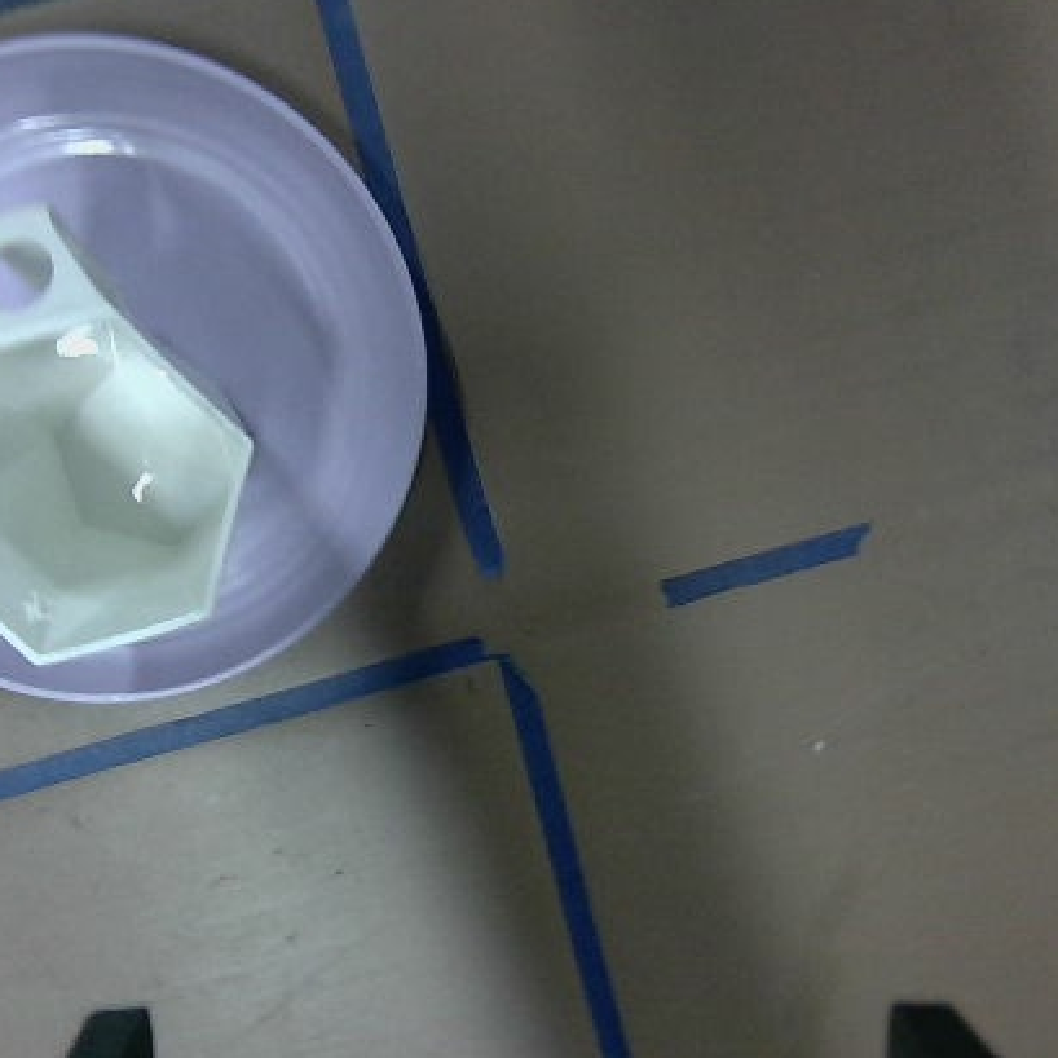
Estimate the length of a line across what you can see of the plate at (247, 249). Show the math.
Real size ≈ 20.0 cm
Edge pixels: (89, 34), (89, 699)
Size in pixels = 699 − 34 = 665 px
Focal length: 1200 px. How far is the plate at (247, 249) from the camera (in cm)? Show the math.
Depth = focal length × real size ÷ size in pixels = 1200 × 20.0 ÷ 665 = 36.1 cm
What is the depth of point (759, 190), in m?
0.389
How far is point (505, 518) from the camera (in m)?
0.403
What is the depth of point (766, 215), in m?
0.391
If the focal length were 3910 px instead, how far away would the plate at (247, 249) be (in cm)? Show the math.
Depth = focal length × real size ÷ size in pixels = 3910 × 20.0 ÷ 665 = 117.6 cm
